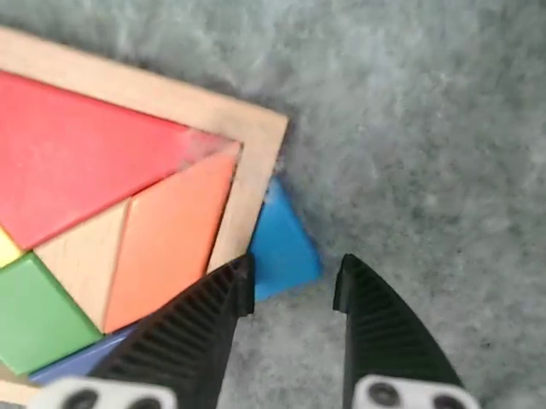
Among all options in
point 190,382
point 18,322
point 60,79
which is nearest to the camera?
point 190,382

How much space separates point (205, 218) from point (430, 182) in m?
0.069

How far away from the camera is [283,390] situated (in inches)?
5.71

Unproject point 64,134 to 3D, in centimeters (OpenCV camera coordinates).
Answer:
(-5.4, -1.7, 10.3)

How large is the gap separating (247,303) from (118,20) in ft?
0.279

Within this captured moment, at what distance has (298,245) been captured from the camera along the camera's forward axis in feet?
0.382

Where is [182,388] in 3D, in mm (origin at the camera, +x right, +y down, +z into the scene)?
(-17, 37, 77)

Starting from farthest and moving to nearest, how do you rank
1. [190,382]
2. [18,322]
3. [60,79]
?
[18,322] > [60,79] > [190,382]

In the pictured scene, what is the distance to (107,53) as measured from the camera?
105 millimetres

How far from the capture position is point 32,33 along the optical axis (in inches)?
4.09

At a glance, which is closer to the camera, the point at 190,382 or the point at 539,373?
the point at 190,382

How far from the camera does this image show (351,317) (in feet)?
0.319

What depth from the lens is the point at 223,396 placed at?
145mm

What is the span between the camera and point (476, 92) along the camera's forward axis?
0.109m

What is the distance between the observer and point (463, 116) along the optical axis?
4.39 inches

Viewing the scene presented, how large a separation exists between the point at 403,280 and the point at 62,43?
12.5 cm

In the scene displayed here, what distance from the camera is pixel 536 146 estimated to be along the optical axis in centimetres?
11.4

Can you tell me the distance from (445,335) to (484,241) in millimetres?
37

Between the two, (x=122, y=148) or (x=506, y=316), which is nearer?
(x=122, y=148)

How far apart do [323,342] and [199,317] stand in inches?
2.36

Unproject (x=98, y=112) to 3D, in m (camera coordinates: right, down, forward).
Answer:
(-0.044, -0.023, 0.101)

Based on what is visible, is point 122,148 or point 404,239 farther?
point 404,239
